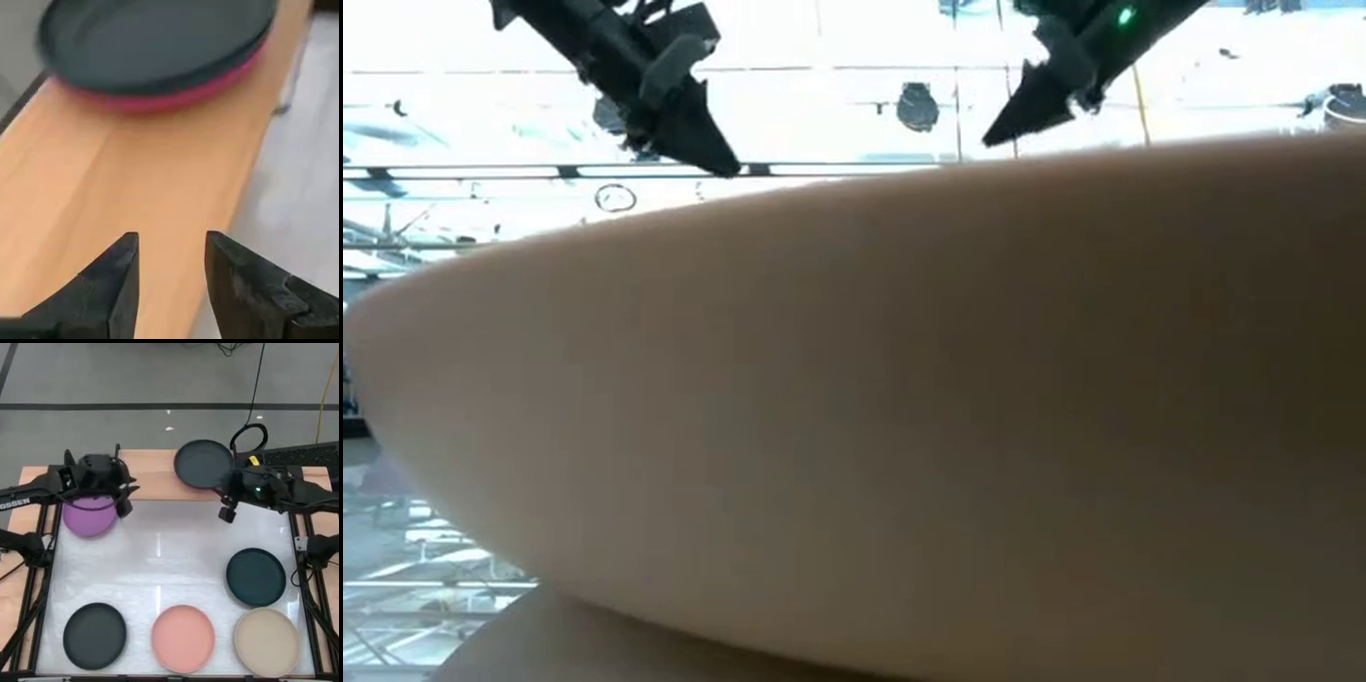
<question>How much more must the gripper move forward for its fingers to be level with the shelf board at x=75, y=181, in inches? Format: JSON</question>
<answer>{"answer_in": 5.3}</answer>
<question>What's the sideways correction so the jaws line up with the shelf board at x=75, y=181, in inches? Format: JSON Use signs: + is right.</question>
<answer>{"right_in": -2.3}</answer>
